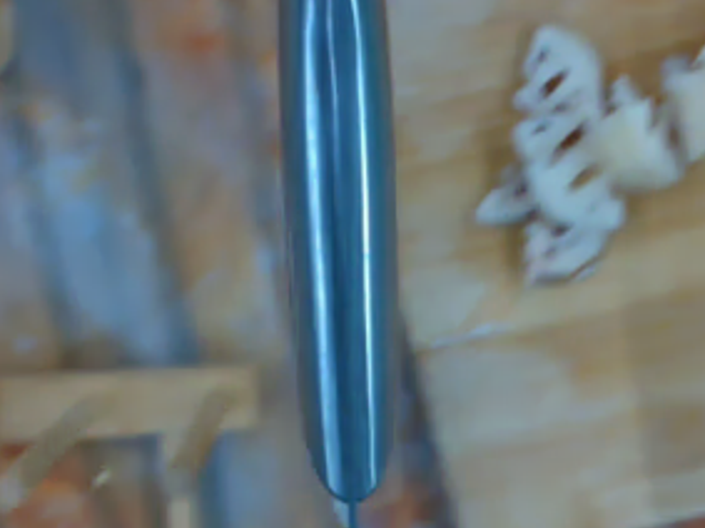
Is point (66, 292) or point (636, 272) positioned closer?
point (636, 272)

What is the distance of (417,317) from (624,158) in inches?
3.33

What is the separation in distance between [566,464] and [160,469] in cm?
14.3

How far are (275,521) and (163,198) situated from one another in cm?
12.2

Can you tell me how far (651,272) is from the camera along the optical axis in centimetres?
37.2

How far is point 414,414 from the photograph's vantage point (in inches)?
15.58

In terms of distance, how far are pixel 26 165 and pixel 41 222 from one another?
0.066ft

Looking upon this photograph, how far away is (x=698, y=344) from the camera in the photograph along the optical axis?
375 millimetres

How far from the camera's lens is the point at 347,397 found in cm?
16.0

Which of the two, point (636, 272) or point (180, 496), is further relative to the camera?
point (180, 496)

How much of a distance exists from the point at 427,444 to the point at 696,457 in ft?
0.302

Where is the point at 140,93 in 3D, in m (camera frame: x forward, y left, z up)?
(0.388, 0.072, 0.058)

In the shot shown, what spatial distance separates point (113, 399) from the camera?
386 millimetres

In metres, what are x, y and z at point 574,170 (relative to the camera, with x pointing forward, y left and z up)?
(0.356, -0.070, 0.030)

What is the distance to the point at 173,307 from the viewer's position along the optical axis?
1.300 ft

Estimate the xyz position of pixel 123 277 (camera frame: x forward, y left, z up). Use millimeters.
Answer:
(395, 80, -5)

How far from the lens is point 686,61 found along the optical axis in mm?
364

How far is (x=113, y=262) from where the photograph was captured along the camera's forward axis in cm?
39.5

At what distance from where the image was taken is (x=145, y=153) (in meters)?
0.390
